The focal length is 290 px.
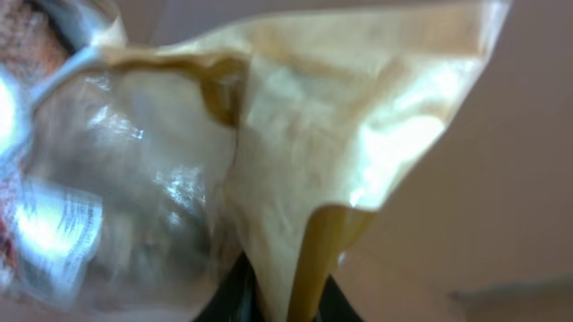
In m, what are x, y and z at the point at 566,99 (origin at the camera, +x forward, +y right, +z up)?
(0.292, 0.286, 0.061)

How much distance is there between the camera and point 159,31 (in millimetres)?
306

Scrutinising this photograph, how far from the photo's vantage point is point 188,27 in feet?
0.981

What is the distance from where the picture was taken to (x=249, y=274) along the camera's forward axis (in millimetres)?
76

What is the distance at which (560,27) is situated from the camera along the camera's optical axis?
0.259m

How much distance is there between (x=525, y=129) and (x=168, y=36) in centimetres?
39.9

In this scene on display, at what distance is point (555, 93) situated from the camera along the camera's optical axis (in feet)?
0.951

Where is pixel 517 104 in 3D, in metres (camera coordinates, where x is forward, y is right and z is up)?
(0.301, 0.245, 0.058)

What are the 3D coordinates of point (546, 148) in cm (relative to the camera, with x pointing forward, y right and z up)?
(32.0, 29.3, 1.3)

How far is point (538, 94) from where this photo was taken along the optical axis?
293mm

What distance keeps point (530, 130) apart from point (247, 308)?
0.377 metres

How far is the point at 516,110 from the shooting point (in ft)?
1.000

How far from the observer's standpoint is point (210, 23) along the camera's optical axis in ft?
0.963

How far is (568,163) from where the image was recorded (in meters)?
0.326
